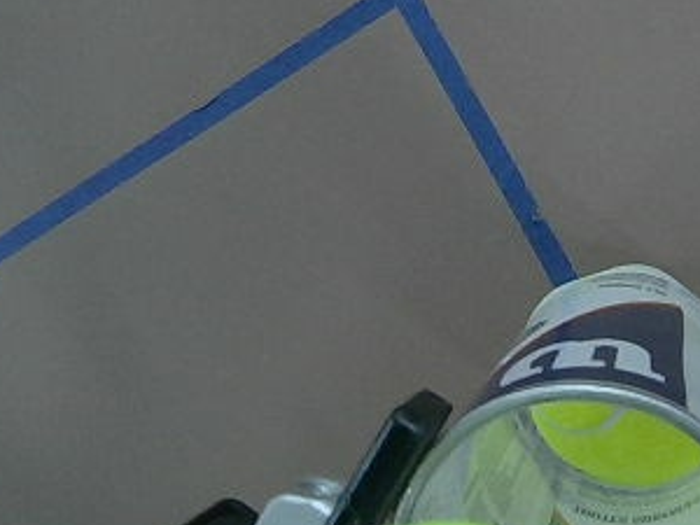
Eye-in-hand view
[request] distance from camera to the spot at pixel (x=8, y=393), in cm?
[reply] 49.7 centimeters
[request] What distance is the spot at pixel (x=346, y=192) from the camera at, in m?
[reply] 0.433 meters
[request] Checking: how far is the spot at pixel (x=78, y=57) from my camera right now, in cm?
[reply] 46.3 centimeters
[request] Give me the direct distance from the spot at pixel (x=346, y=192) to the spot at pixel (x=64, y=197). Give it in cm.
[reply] 13.1 centimeters
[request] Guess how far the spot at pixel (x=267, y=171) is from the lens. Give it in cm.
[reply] 44.3 centimeters
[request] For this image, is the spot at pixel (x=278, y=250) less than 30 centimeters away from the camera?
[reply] Nope
